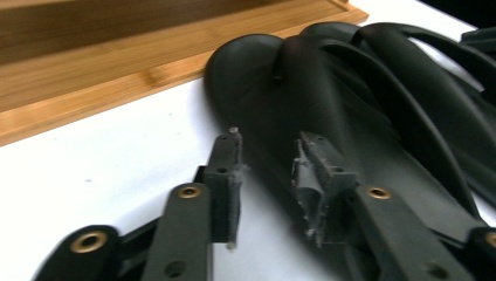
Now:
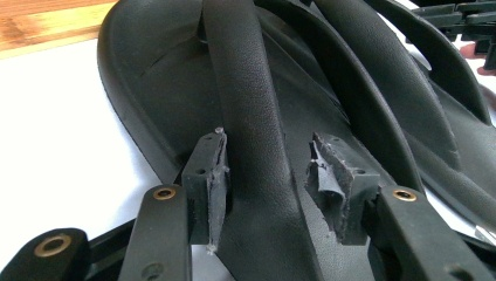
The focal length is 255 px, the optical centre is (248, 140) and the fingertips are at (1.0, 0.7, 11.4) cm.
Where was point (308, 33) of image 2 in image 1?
[361, 68]
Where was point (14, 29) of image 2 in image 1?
[150, 78]
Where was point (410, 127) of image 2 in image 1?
[461, 141]
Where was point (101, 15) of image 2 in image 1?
[202, 62]
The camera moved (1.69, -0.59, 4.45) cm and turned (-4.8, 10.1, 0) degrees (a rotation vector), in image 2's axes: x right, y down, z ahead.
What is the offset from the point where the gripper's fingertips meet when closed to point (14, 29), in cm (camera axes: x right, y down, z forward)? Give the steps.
In image 1: (150, 78)
Lens distortion: small
Corrected for the turn = (150, 78) rotated by (4.8, -10.1, 0) degrees = (91, 48)
Shift in x = 91 - 14 = 77 px
Pixels from centre = 91 - 248 = -157 px
Depth = (focal length * move right - pixels from centre * move ahead) / shift = (255 * 1.69 - (-157) * 4.45) / 77 = (430.95 - (-698.65)) / 77 = 1129.6 / 77 = 14.7 cm
Right of the camera = (x - centre x) * depth / focal length = (14 - 248) * 14.7 / 255 = -13.5 cm
Down from the camera = (y - centre y) * depth / focal length = (29 - 140) * 14.7 / 255 = -6.4 cm
From the fingertips = (right, down, depth) - fingertips = (-13.5, -6.4, 14.7) - (1.0, 0.7, 11.4) = (-14.5, -7.1, 3.3) cm
Would closing now pinch that exact spot? no
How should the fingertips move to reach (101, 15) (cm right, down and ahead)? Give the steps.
In image 1: (202, 62)
Lens distortion: small
Corrected for the turn = (202, 62) rotated by (4.8, -10.1, 0) degrees = (151, 33)
Shift in x = 151 - 101 = 50 px
Pixels from centre = 151 - 248 = -97 px
Depth = (focal length * move right - pixels from centre * move ahead) / shift = (255 * 1.69 - (-97) * 4.45) / 50 = (430.95 - (-431.65)) / 50 = 862.6 / 50 = 17.3 cm
Right of the camera ~ -10.1 cm
Down from the camera ~ -8.6 cm
From the fingertips = (right, down, depth) - fingertips = (-10.1, -8.6, 17.3) - (1.0, 0.7, 11.4) = (-11.1, -9.3, 5.9) cm
Would closing now pinch that exact spot? no
